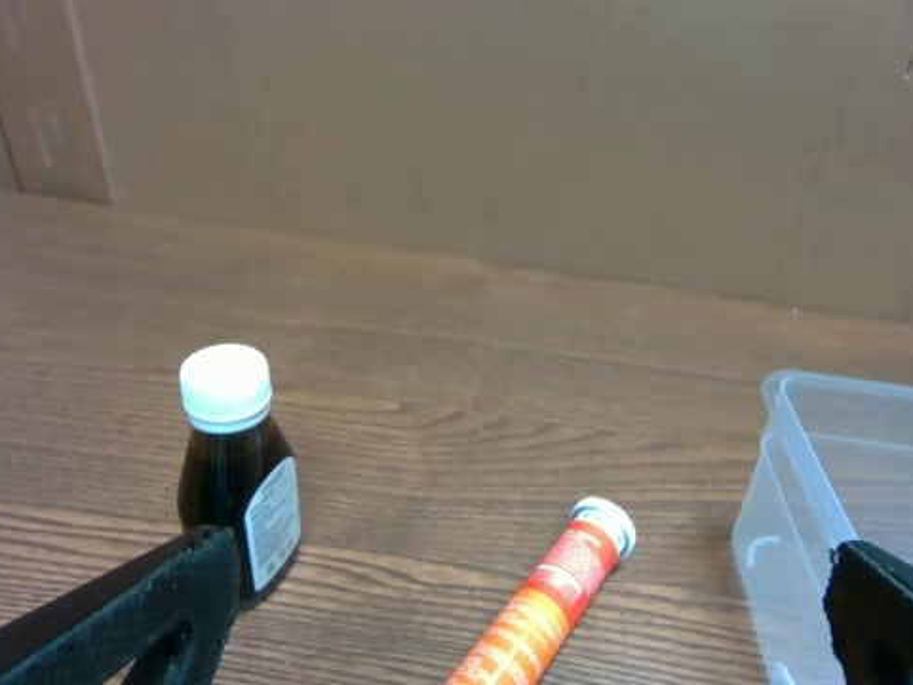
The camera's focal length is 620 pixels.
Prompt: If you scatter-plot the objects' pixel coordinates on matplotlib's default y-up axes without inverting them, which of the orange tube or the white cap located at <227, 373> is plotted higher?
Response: the orange tube

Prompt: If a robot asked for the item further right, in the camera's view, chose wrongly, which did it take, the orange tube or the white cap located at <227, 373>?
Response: the white cap

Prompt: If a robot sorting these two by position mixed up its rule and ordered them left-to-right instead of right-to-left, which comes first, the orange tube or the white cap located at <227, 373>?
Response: the white cap

